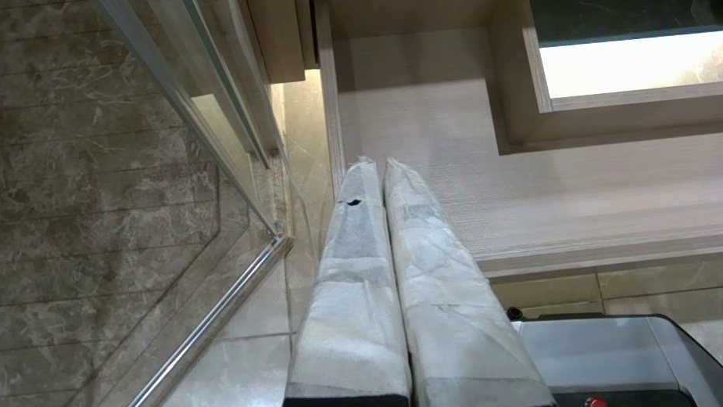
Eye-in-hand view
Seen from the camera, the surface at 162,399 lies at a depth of 852 millimetres.
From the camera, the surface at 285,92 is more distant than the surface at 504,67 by 285 millimetres.
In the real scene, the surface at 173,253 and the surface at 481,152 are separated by 563 millimetres, point to point.
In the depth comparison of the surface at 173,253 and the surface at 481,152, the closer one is the surface at 481,152.
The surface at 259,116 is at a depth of 770 millimetres.
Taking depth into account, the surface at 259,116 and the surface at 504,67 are 365 millimetres apart.
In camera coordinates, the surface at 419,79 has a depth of 753 millimetres.
